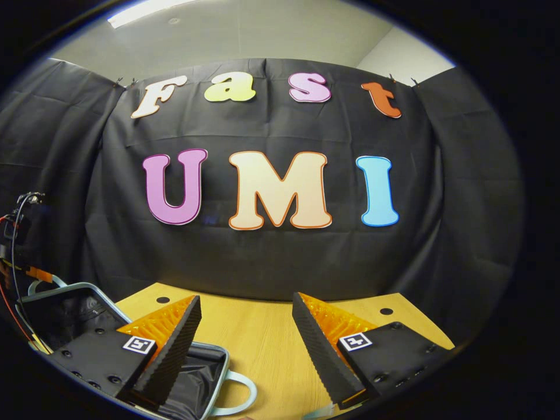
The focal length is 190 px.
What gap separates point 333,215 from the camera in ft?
2.231

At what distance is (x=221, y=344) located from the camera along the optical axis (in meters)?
0.378

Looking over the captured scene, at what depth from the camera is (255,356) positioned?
0.345m

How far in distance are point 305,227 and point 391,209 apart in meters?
0.387

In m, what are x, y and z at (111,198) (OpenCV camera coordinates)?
(-0.796, -0.075, 0.627)

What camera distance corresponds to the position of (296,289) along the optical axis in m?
0.668

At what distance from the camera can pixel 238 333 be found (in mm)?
445

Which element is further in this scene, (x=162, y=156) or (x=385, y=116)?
(x=385, y=116)

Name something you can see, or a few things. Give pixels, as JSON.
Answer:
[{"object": "pale handle", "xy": [238, 397]}]

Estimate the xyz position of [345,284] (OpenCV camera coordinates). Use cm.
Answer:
(27.7, 33.5, 68.1)

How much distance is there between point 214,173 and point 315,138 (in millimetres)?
427

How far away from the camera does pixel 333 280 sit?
0.675 meters

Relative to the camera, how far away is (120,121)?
2.105 feet

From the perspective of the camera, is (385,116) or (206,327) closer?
(206,327)

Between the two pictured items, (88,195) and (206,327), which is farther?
(88,195)

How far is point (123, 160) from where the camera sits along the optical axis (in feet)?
2.075

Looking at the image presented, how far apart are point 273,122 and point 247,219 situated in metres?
0.457

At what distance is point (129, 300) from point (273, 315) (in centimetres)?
56.5
